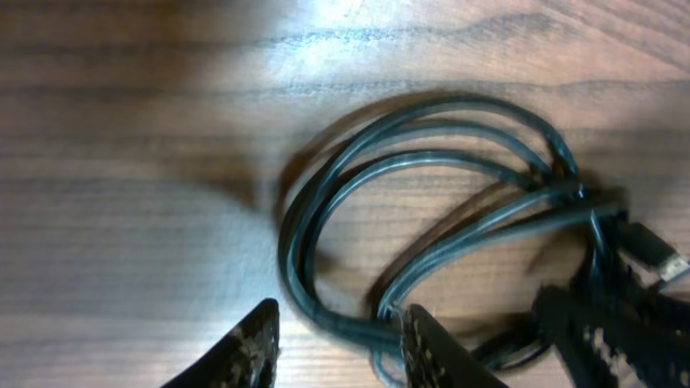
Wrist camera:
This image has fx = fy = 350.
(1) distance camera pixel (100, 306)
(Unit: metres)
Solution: approximately 0.110 m
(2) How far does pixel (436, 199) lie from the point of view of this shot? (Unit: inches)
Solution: approximately 5.0 in
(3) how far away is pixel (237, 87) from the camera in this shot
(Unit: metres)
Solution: approximately 0.091 m
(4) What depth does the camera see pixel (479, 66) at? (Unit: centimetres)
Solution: approximately 10.7 cm
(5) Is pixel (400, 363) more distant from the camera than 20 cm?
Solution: no
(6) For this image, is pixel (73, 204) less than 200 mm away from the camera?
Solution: yes
